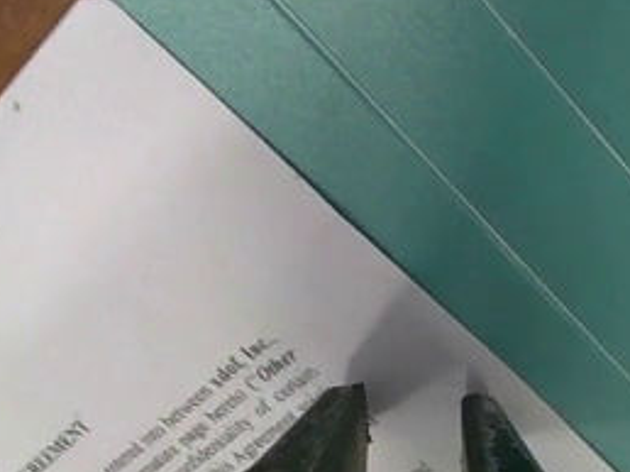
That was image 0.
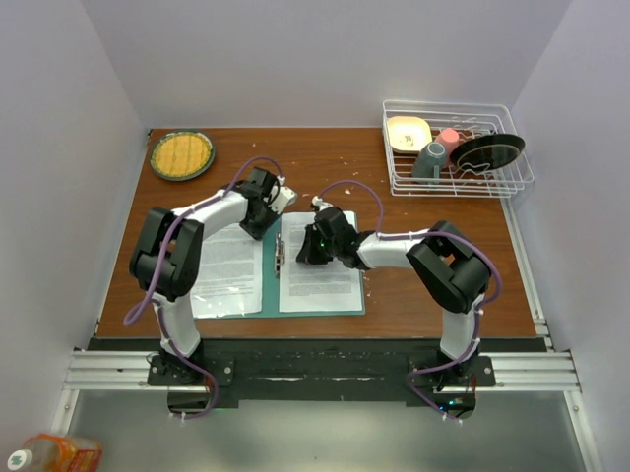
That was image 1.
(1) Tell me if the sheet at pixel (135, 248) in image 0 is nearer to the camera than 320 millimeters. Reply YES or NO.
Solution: YES.
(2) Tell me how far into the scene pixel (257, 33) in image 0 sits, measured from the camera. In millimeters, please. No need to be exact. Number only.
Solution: 123
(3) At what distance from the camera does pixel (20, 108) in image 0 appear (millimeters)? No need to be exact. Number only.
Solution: 141
